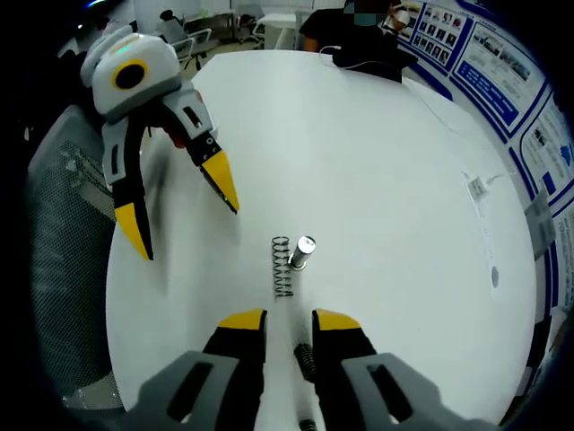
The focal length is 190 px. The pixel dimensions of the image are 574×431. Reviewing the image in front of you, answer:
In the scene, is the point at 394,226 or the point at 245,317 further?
the point at 394,226

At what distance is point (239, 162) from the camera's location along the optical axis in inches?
8.19

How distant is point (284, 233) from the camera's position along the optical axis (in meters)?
0.179

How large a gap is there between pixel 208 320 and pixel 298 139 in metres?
0.228

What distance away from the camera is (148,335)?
0.124 m

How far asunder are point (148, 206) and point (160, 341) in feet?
0.490

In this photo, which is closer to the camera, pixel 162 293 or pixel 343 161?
pixel 162 293

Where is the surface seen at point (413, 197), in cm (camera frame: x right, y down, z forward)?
(16.4, -3.2, 21.1)

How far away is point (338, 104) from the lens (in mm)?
277

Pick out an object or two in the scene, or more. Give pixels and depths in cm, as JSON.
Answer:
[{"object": "spring", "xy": [305, 358], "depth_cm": 11.8}]

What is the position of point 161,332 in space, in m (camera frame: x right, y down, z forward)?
(-0.123, 0.106, 0.129)

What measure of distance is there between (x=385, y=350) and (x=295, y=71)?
0.509 metres

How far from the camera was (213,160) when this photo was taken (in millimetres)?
140

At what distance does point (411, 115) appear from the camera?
30.5cm

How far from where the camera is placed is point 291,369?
5.09 inches

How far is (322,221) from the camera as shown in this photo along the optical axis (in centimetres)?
18.7

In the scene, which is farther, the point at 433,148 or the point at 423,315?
the point at 433,148

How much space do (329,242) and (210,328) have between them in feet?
0.449
